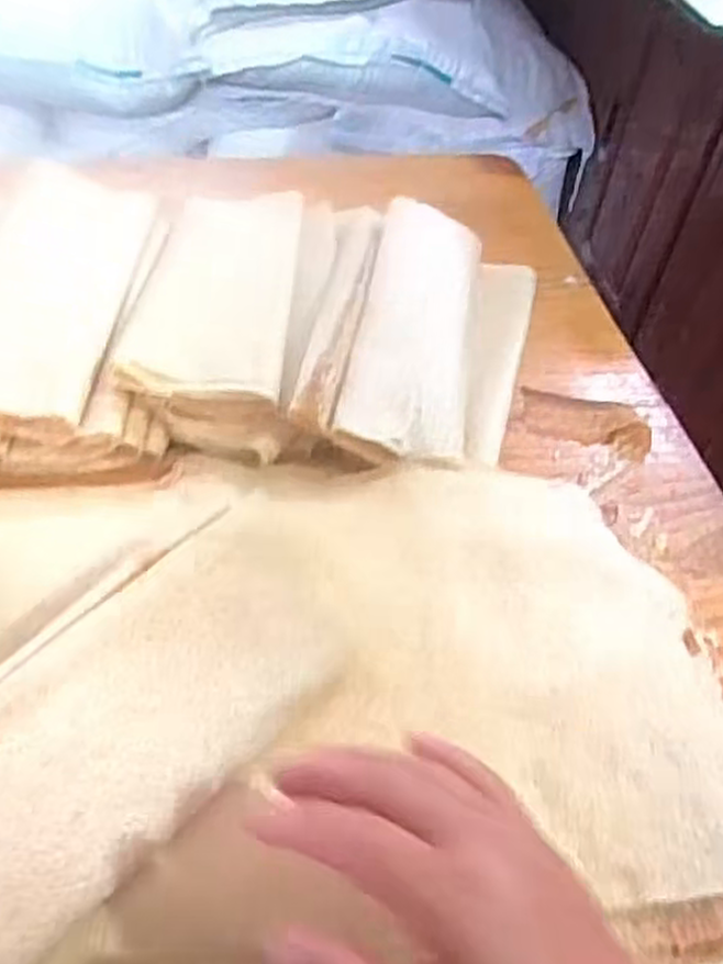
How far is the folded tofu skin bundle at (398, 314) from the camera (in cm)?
63.2
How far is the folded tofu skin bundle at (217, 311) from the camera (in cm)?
64.1
